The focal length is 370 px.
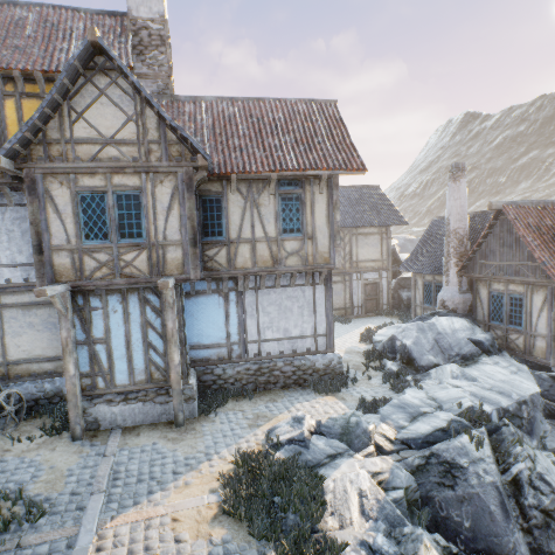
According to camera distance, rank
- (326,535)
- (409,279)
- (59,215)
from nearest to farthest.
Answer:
(326,535)
(59,215)
(409,279)

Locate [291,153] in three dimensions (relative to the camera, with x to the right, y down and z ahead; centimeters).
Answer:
(43, -388, 1183)

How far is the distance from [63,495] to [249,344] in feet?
21.2

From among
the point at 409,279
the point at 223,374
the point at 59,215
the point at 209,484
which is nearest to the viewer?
the point at 209,484

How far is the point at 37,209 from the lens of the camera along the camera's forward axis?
371 inches

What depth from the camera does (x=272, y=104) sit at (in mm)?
13378

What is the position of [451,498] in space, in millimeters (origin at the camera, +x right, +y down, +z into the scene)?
(3436, 4368, 7301)

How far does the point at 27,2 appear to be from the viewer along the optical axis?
12.3 meters

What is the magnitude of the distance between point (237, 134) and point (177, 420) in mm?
8866

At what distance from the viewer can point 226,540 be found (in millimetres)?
6064

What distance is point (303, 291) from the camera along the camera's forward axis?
12739mm

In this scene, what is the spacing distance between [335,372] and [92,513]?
27.2 ft

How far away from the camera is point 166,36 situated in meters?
12.6

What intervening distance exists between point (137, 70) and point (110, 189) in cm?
547

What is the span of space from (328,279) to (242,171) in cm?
463

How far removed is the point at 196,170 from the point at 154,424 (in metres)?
7.20

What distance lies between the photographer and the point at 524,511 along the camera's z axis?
767 centimetres

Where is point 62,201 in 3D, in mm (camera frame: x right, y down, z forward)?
(-5463, -1920, 9513)

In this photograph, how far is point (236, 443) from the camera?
9.14 meters

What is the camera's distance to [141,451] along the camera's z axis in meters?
8.96

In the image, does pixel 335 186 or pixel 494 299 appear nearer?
pixel 335 186

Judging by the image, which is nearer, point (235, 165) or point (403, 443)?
point (403, 443)

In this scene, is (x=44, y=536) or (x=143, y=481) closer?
(x=44, y=536)
